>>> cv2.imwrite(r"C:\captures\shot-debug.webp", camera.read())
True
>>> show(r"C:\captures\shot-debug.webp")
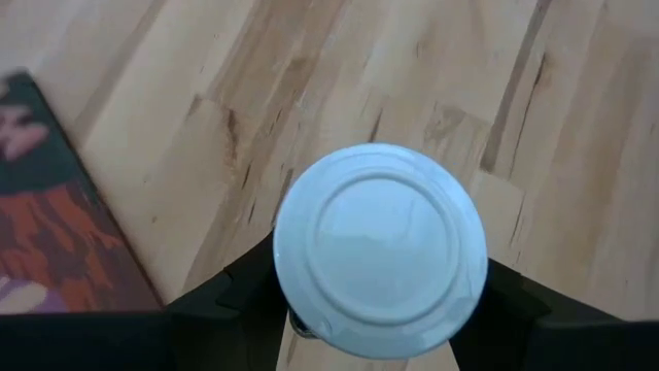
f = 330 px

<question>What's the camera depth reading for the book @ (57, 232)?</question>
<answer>178 millimetres</answer>
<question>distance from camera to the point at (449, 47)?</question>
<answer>220 millimetres</answer>
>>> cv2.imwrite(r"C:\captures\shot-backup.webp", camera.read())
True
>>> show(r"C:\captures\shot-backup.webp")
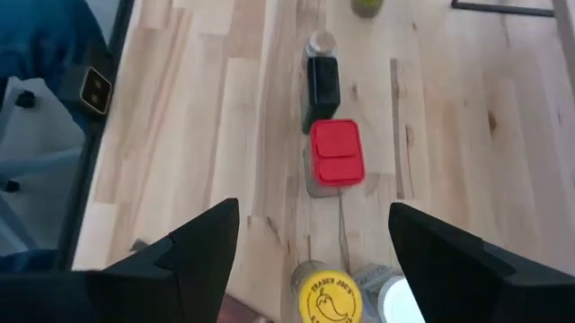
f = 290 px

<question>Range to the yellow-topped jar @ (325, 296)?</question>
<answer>220 millimetres</answer>
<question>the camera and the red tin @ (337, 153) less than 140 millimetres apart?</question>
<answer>no</answer>
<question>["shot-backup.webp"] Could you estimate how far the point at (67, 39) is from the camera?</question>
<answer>504 millimetres</answer>
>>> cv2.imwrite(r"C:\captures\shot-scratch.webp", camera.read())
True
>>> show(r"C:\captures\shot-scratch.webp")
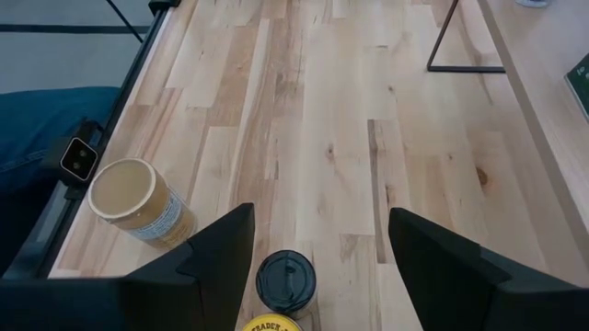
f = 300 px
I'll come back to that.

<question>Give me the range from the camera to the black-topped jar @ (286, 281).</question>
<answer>216 millimetres</answer>
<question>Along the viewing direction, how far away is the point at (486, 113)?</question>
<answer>415 millimetres</answer>
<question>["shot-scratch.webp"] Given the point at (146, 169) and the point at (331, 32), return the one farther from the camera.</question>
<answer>the point at (331, 32)</answer>
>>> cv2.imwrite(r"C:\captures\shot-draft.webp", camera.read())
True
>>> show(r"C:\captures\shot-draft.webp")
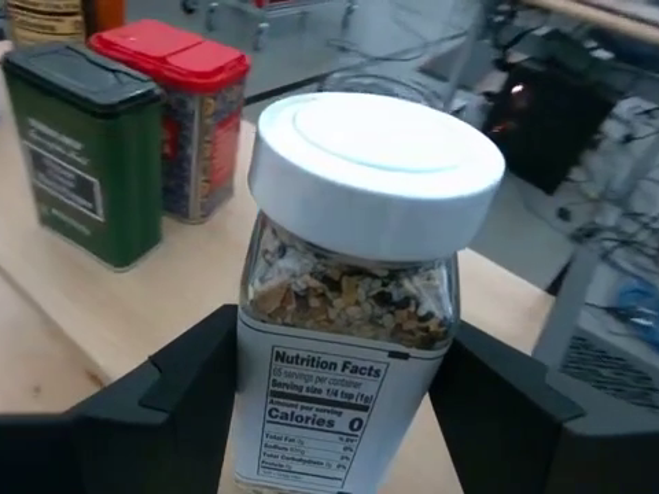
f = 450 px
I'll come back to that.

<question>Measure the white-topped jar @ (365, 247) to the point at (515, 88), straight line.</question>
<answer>2530 millimetres</answer>
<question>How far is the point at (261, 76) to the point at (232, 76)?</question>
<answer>2587 millimetres</answer>
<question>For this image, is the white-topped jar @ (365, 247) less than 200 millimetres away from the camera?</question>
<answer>yes</answer>
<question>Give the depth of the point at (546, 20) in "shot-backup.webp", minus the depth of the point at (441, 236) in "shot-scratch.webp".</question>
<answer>355 millimetres</answer>
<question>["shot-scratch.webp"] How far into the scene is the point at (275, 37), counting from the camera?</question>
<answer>517 millimetres</answer>
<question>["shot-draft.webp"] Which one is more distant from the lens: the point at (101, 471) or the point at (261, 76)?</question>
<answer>the point at (261, 76)</answer>
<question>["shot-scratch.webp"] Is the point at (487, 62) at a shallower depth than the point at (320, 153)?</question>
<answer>no</answer>
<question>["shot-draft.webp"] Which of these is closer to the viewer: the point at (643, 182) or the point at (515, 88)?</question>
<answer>the point at (515, 88)</answer>
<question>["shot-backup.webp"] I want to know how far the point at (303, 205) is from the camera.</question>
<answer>344 millimetres</answer>
